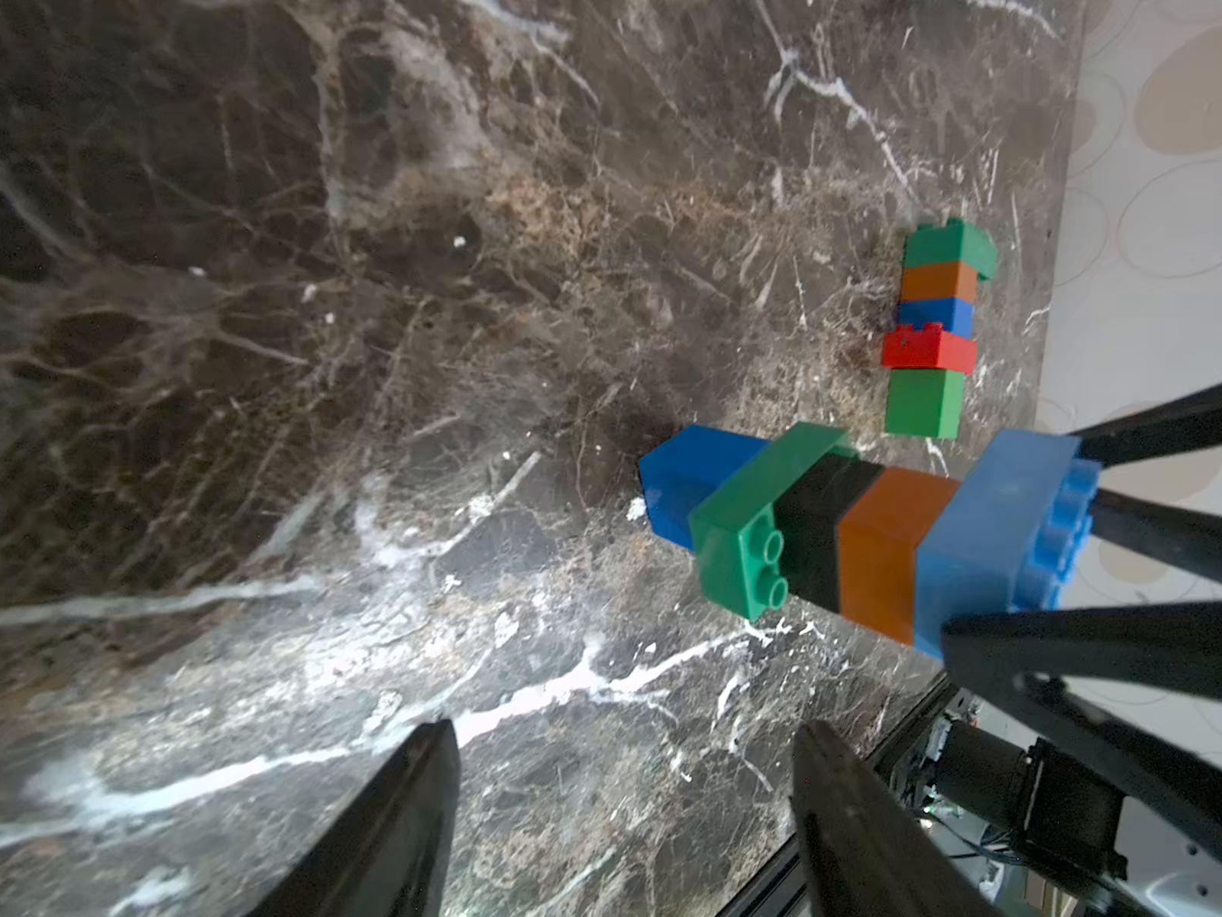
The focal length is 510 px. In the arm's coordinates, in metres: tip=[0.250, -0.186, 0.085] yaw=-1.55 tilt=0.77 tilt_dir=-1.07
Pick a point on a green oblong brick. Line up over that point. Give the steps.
Green oblong brick: pixel (731, 523)
Where the gripper would land: (451, 611)
Error right in the picture ≈ 0.061 m
Error up in the picture ≈ 0.026 m
Picture right, in the arm's axes = (cos(yaw), sin(yaw)) = (cos(-1.55), sin(-1.55)) = (0.021, -1.000)
Picture up, in the arm's axes = (-sin(yaw), cos(yaw)) = (1.000, 0.021)
Move = error right · picture right + error up · picture up = 0.061 · (0.021, -1.000) + 0.026 · (1.000, 0.021) = (0.027, -0.060) m
New position = tip + move = (0.250, -0.186) + (0.027, -0.060) = (0.277, -0.246) m
Length of the move = √(0.027² + (-0.060)²) = 0.066 m
Lined up to begin with (within 0.02 m)? 0.066 ≥ 0.02, so no
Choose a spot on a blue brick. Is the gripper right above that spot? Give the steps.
Blue brick: pixel (685, 469)
Where the gripper would land: (451, 611)
Error right in the picture ≈ 0.076 m
Error up in the picture ≈ 0.034 m
Picture right, in the arm's axes = (cos(yaw), sin(yaw)) = (cos(-1.55), sin(-1.55)) = (0.021, -1.000)
Picture up, in the arm's axes = (-sin(yaw), cos(yaw)) = (1.000, 0.021)
Move = error right · picture right + error up · picture up = 0.076 · (0.021, -1.000) + 0.034 · (1.000, 0.021) = (0.036, -0.075) m
New position = tip + move = (0.250, -0.186) + (0.036, -0.075) = (0.286, -0.261) m
Length of the move = √(0.036² + (-0.075)²) = 0.083 m
Lined up (within 0.02 m)? 0.083 ≥ 0.02, so no
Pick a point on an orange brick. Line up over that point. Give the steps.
Orange brick: pixel (894, 513)
Where the gripper would land: (451, 611)
Error right in the picture ≈ 0.083 m
Error up in the picture ≈ 0.031 m
Picture right, in the arm's axes = (cos(yaw), sin(yaw)) = (cos(-1.55), sin(-1.55)) = (0.021, -1.000)
Picture up, in the arm's axes = (-sin(yaw), cos(yaw)) = (1.000, 0.021)
Move = error right · picture right + error up · picture up = 0.083 · (0.021, -1.000) + 0.031 · (1.000, 0.021) = (0.033, -0.082) m
New position = tip + move = (0.250, -0.186) + (0.033, -0.082) = (0.283, -0.268) m
Length of the move = √(0.033² + (-0.082)²) = 0.088 m
Lined up to begin with (within 0.02 m)? 0.088 ≥ 0.02, so no
